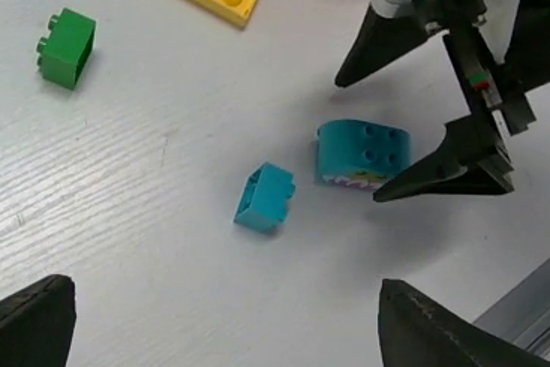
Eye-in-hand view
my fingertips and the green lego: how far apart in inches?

8.9

